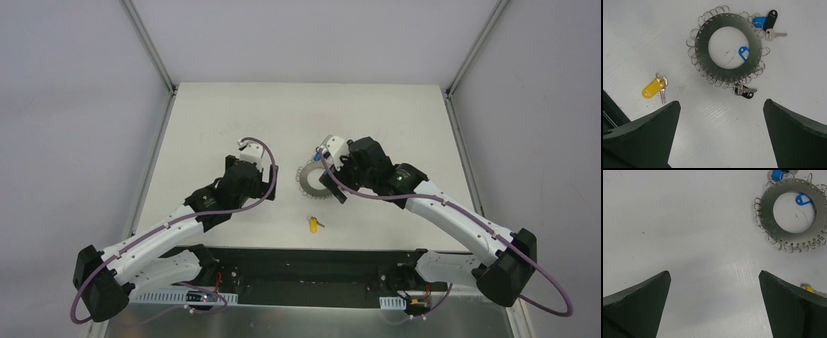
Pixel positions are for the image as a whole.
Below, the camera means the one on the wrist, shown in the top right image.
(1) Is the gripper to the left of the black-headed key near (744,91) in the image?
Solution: Yes.
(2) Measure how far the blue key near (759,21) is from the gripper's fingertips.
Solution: ~24.1 cm.
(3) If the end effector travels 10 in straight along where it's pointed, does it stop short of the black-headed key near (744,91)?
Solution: No.
